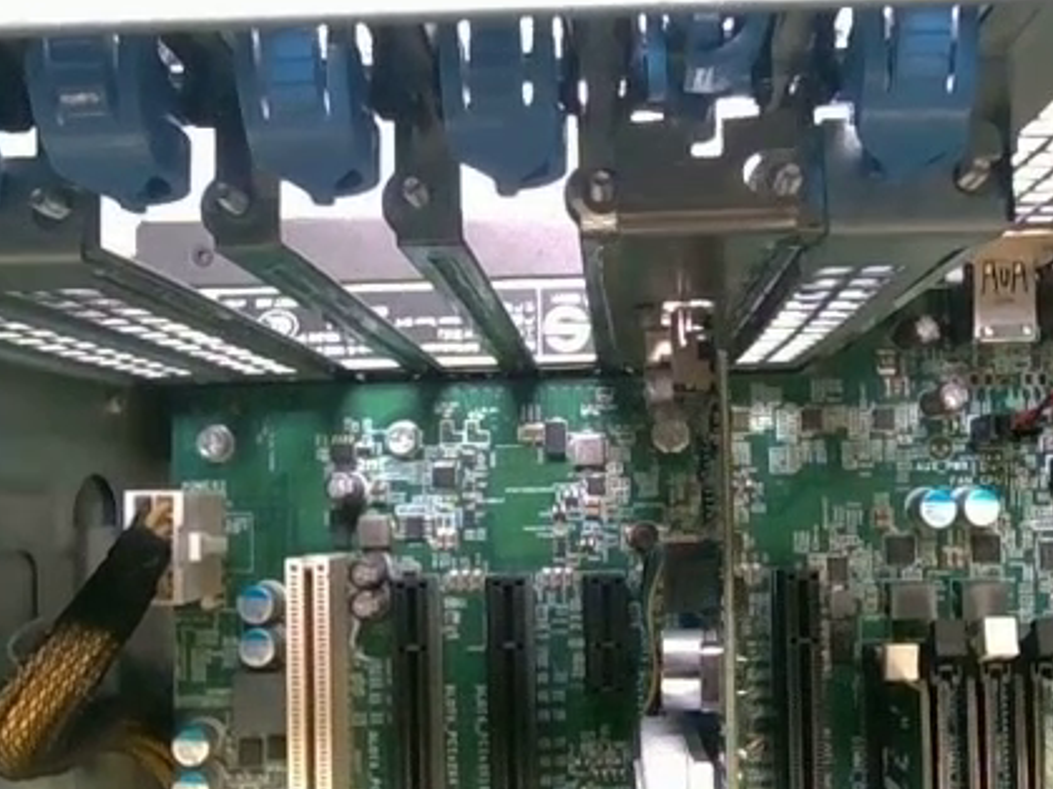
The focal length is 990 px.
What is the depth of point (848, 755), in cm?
21.4
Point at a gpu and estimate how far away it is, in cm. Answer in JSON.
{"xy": [702, 679], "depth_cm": 15.9}
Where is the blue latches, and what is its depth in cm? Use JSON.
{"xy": [300, 114], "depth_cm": 9.5}
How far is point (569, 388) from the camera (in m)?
0.218
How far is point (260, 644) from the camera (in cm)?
21.0
